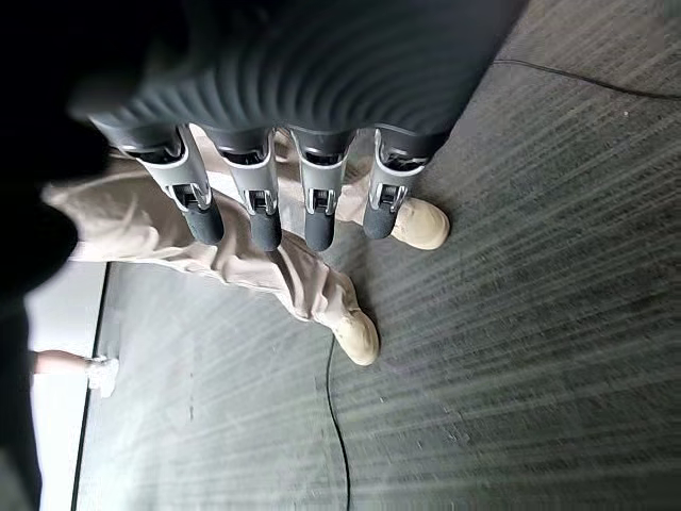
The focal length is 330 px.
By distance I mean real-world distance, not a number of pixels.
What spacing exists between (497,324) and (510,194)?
236 mm

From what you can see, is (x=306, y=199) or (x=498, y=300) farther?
(x=498, y=300)

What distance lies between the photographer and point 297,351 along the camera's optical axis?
40.80 inches

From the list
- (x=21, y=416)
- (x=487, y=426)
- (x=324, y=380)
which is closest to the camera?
(x=21, y=416)

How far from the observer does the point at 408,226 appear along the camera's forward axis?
0.69 meters

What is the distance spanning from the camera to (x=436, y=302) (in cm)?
68.7

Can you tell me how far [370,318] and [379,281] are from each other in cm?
9.2

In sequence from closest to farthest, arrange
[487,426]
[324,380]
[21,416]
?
[21,416] < [487,426] < [324,380]

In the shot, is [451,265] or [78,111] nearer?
[78,111]

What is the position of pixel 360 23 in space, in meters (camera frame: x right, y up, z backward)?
(0.005, 0.035, -0.048)

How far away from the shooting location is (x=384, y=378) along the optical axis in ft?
2.48

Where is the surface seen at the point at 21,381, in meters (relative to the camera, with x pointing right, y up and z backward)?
(-0.088, -0.032, -0.098)

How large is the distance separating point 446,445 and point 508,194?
477 mm

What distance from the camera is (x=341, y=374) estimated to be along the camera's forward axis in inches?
33.81

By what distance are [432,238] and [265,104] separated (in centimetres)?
67.4

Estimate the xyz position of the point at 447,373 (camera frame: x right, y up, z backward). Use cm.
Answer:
(23.8, -19.6, -64.9)

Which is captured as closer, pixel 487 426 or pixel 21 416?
pixel 21 416

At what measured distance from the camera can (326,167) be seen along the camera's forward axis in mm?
124

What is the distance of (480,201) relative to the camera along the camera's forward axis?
648 mm

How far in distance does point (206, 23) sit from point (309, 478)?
1051 mm

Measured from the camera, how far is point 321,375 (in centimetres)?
94.5

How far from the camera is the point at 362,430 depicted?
2.580ft

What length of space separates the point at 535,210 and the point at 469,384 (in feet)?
1.08
